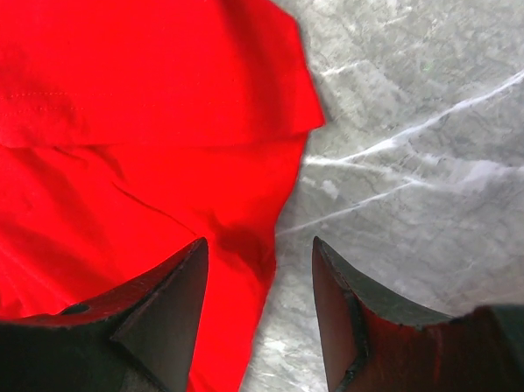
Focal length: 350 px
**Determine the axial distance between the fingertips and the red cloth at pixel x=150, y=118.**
3.0 centimeters

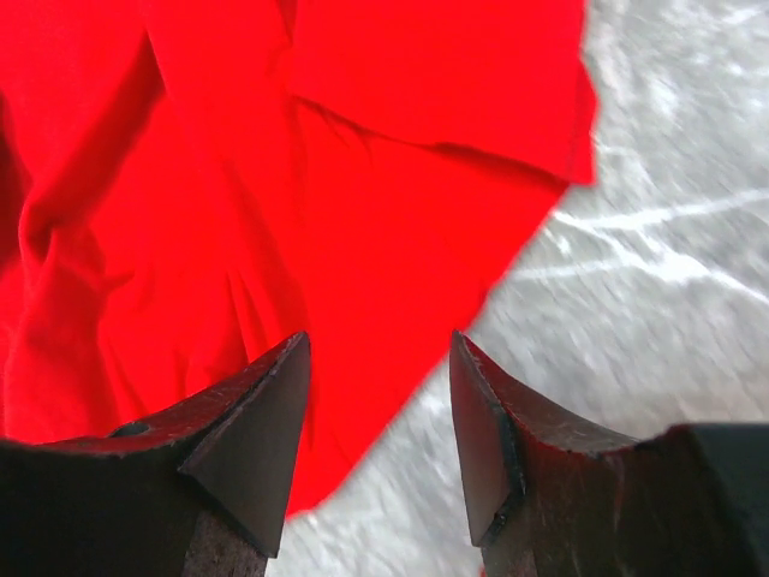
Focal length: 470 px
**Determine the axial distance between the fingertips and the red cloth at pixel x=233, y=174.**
10.2 centimeters

